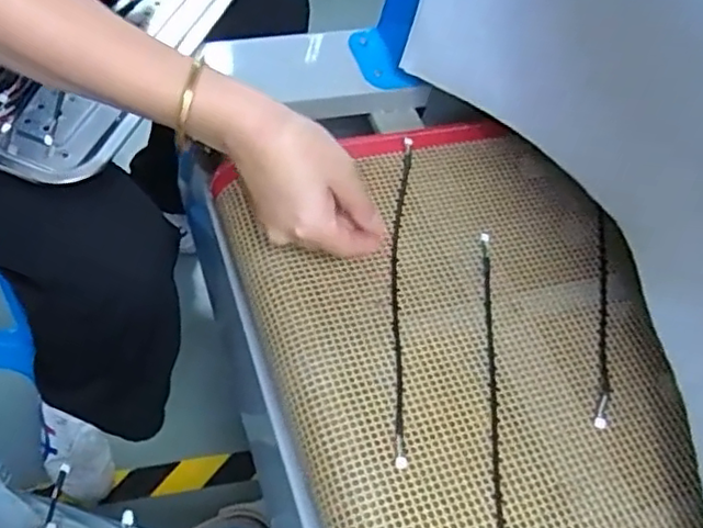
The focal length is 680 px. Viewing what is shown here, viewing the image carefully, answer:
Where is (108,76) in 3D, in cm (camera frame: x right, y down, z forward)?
(-15.0, -11.6, 40.6)

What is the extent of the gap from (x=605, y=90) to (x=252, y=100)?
0.805 feet

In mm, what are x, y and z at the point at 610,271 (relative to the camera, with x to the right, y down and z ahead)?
(195, 6, 554)

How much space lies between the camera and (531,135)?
22.55 inches

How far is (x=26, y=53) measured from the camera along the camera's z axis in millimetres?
396

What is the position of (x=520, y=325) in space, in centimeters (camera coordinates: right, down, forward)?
(12.1, 4.5, 52.1)

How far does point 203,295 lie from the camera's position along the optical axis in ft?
3.636

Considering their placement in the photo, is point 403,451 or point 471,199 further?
point 471,199

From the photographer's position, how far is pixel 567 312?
0.532m

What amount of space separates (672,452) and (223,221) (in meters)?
0.360

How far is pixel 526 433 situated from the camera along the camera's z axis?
18.46 inches

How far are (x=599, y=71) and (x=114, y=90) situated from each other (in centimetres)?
32.9

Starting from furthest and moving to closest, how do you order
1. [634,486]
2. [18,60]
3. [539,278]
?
[539,278] → [634,486] → [18,60]

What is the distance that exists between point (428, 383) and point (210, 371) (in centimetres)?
63.6

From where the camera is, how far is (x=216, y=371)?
1.047m

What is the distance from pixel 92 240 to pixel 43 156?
0.280 feet

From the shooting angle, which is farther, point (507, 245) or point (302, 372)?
point (507, 245)

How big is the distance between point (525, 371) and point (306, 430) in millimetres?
161

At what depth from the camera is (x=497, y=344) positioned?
508mm

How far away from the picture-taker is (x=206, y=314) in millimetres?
1097

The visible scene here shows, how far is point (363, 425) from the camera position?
1.465 feet

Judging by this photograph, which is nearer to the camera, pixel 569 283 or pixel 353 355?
pixel 353 355

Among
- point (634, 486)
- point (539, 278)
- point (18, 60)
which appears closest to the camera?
point (18, 60)
